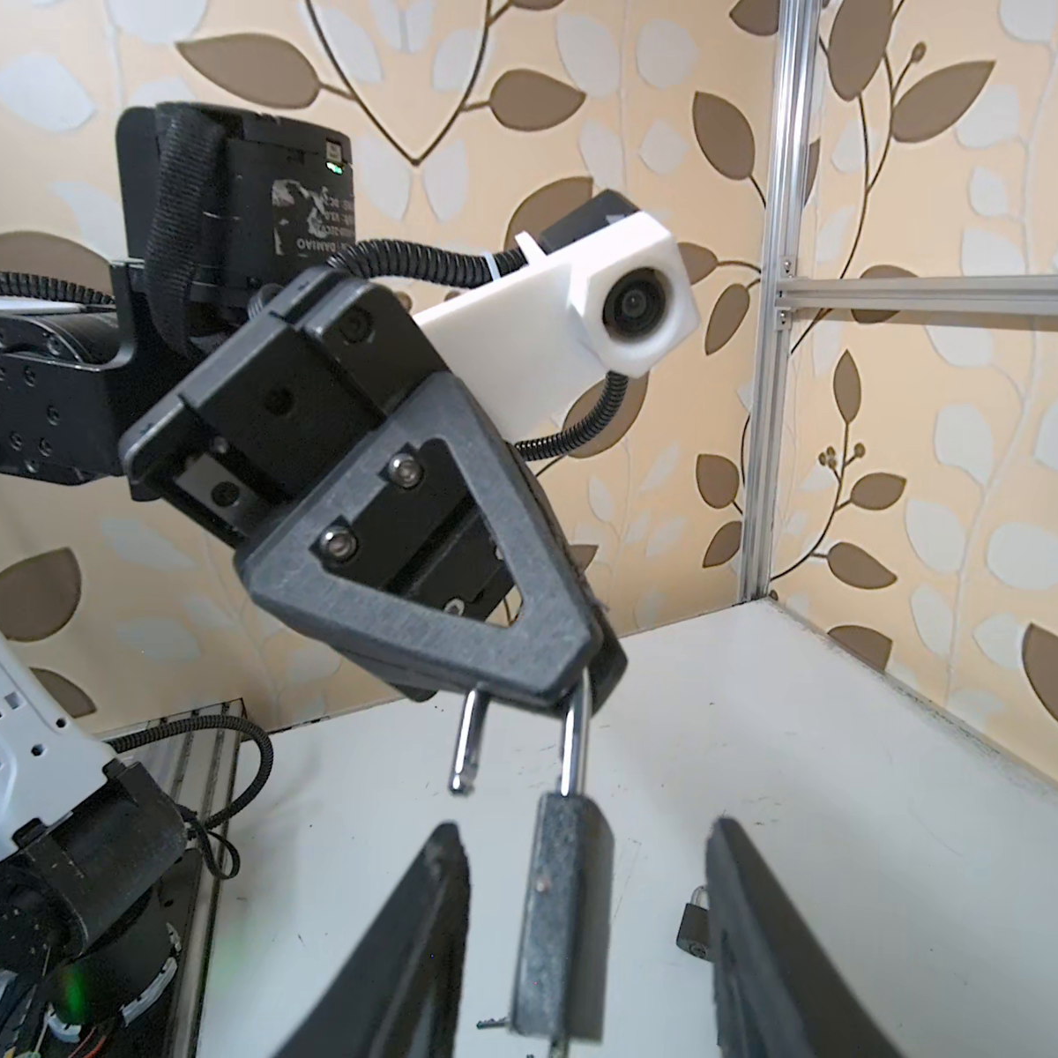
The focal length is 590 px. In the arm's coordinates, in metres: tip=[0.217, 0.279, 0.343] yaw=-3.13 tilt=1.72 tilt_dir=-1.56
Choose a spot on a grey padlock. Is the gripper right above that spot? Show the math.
Grey padlock: at (562, 915)
Where the gripper would land: (582, 853)
Error right in the image ≈ -0.002 m
Error up in the image ≈ -0.011 m
Image right, in the arm's axes = (cos(yaw), sin(yaw)) = (cos(-3.13), sin(-3.13)) = (-1.000, -0.012)
Image up, in the arm's axes = (-sin(yaw), cos(yaw)) = (0.012, -1.000)
Move = error right * image right + error up * image up = -0.002 * (-1.000, -0.012) + (-0.011) * (0.012, -1.000) = (0.002, 0.011) m
New position = tip + move = (0.217, 0.279) + (0.002, 0.011) = (0.219, 0.290) m
Length of the move = sqrt(0.002^2 + 0.011^2) = 0.011 m
Lined up (within 0.02 m)? 0.011 < 0.02, so yes
